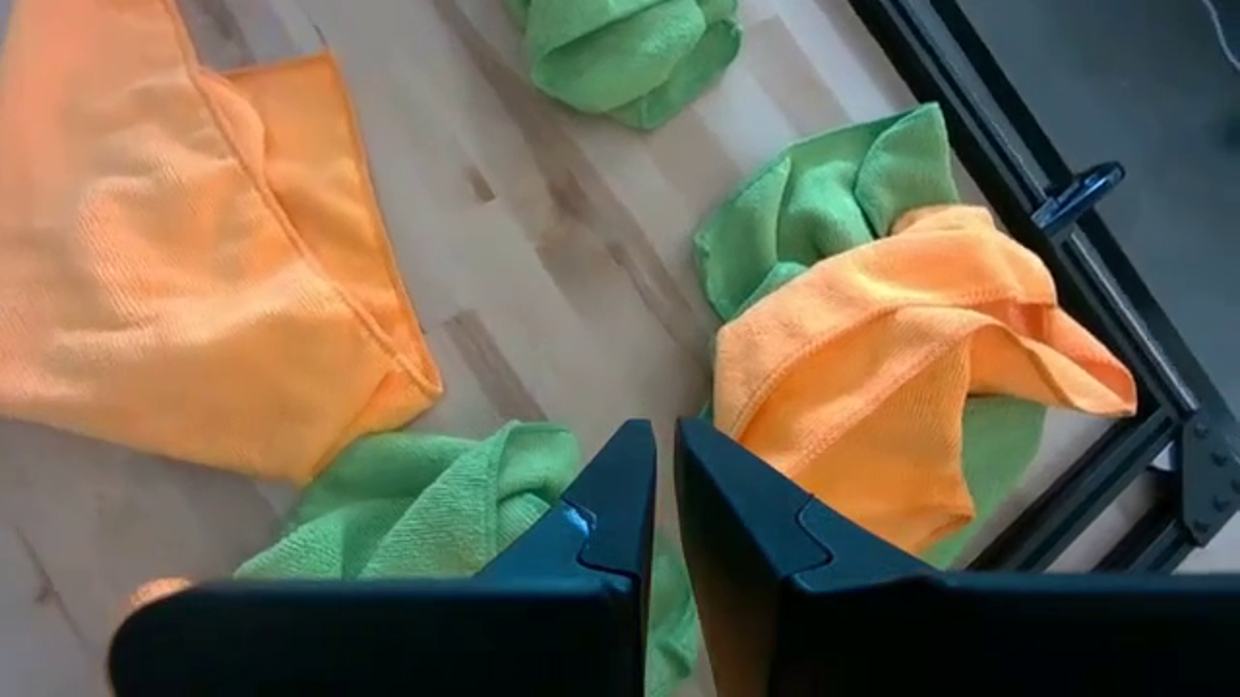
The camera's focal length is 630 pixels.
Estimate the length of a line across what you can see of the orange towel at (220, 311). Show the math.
True span ≈ 19.3 cm
Endpoints: (220, 74), (220, 465)
Span in pixels = 465 - 74 = 391 px
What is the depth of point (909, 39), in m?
0.40
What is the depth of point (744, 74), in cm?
38.6
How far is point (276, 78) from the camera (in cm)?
32.3
